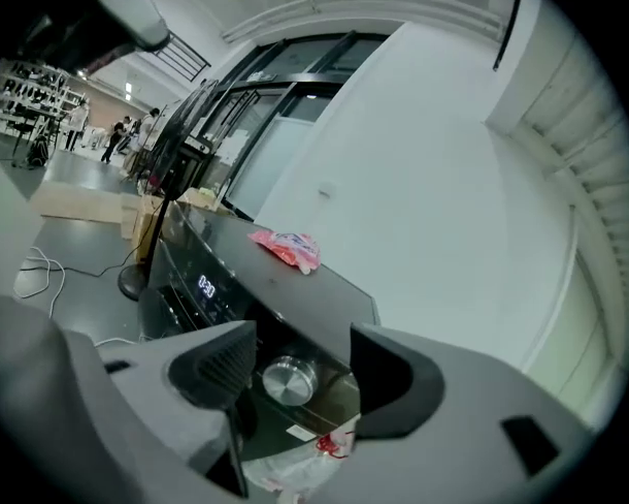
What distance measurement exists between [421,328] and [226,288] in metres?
0.99

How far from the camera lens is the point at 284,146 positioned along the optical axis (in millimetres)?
1484

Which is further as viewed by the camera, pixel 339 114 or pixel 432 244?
pixel 339 114

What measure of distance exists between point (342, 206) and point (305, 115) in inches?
58.59

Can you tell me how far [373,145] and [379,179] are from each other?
25.7cm

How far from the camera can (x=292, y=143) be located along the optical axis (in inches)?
57.29

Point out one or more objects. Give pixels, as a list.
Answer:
- lit display [205,287]

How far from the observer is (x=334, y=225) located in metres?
0.94

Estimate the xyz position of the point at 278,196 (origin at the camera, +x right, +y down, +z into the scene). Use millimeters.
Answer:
(-254, -398, 1065)

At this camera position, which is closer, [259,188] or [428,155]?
[428,155]

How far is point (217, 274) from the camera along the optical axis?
8.49 inches

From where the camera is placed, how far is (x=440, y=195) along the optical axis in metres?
0.74

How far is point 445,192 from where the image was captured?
28.69 inches

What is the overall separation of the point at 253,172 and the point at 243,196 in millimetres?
299

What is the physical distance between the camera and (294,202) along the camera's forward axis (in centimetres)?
104.0

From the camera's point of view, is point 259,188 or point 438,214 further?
point 259,188

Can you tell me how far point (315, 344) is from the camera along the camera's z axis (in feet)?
0.58

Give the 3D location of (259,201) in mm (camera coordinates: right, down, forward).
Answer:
(-578, -529, 1535)
